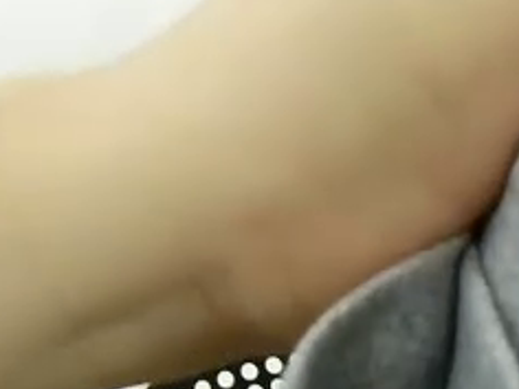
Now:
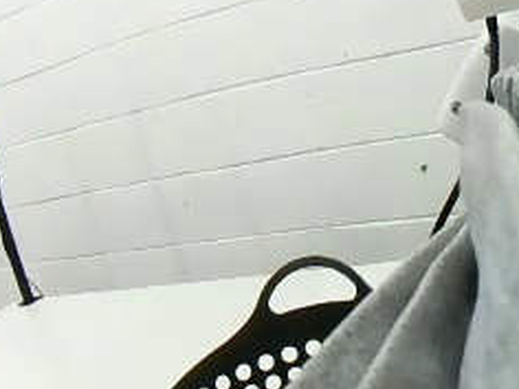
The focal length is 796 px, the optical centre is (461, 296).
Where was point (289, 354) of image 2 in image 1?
[248, 371]
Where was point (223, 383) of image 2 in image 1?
out of view
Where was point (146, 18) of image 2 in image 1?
[115, 27]
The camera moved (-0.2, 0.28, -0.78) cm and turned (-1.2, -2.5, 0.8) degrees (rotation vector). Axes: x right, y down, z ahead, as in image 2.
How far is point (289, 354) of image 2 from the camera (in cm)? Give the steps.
Match in image 1: (248, 371)
Lens distortion: too large to triangulate
Depth ≈ 71.8 cm
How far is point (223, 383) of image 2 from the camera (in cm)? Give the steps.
Match in image 1: out of view, so can't triangulate
Depth ≈ 67.2 cm
